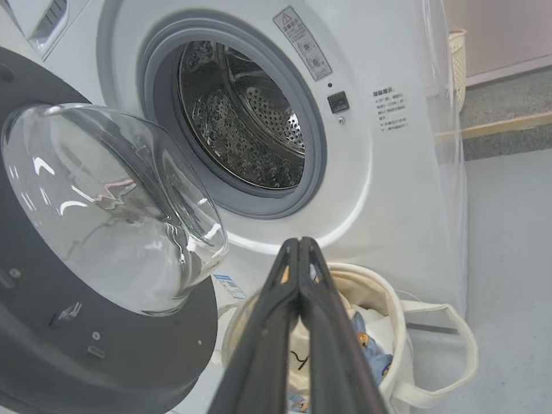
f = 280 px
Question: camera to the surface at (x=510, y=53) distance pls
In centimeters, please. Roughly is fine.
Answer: 95cm.

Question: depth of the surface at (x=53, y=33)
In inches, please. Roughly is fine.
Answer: 19in.

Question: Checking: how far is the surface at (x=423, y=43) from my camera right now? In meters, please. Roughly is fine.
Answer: 0.28m.

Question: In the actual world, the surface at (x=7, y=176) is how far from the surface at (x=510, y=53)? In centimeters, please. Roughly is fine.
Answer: 139cm.

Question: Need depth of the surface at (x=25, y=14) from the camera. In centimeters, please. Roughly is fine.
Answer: 49cm.

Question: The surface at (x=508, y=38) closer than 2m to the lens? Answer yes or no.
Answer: Yes.

